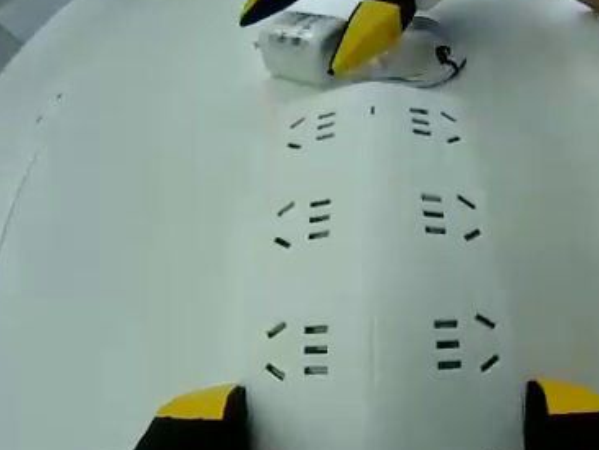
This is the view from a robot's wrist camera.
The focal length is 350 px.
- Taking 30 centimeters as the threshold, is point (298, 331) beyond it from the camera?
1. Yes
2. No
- 2
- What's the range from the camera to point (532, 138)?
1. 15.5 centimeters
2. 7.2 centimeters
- 1
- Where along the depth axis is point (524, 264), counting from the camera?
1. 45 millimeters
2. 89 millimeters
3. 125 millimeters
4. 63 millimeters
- 3
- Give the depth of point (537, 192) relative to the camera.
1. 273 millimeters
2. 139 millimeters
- 2
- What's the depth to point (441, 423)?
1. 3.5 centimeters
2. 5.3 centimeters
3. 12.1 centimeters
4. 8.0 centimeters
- 4
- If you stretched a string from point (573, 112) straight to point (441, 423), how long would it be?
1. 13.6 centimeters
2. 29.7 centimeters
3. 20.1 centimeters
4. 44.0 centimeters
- 3
